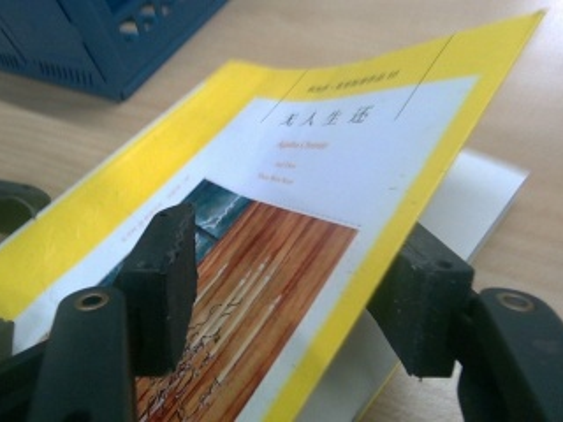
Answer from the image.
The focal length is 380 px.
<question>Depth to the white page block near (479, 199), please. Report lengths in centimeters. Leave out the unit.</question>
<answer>14.7</answer>
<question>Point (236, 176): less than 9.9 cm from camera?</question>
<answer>No</answer>
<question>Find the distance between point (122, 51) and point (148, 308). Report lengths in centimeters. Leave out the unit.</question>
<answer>19.1</answer>
